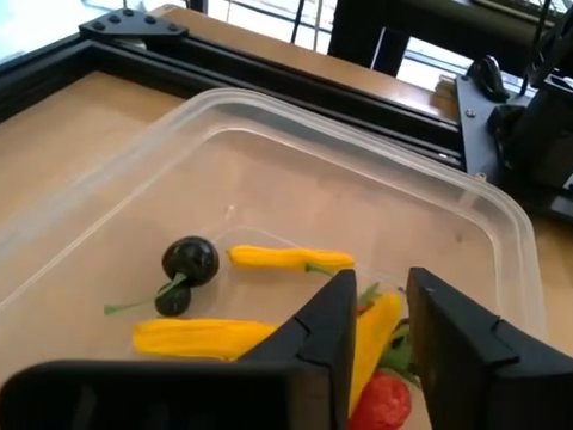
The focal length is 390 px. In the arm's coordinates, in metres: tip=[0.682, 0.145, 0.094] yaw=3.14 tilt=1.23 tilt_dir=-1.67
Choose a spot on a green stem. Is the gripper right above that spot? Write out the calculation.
Green stem: pixel (111, 308)
Going straight down, the gripper lands at: (306, 415)
Offset right in the image ≈ -0.093 m
Offset up in the image ≈ 0.035 m
Image right, in the arm's axes = (cos(yaw), sin(yaw)) = (cos(3.14), sin(3.14)) = (-1.000, 0.002)
Image up, in the arm's axes = (-sin(yaw), cos(yaw)) = (-0.002, -1.000)
Move = offset right × image right + offset up × image up = -0.093 × (-1.000, 0.002) + 0.035 × (-0.002, -1.000) = (0.093, -0.035) m
New position = tip + move = (0.682, 0.145) + (0.093, -0.035) = (0.775, 0.110) m
Distance to move = √(0.093² + (-0.035)²) = 0.099 m
Lined up (within 0.02 m)? 0.099 ≥ 0.02, so no
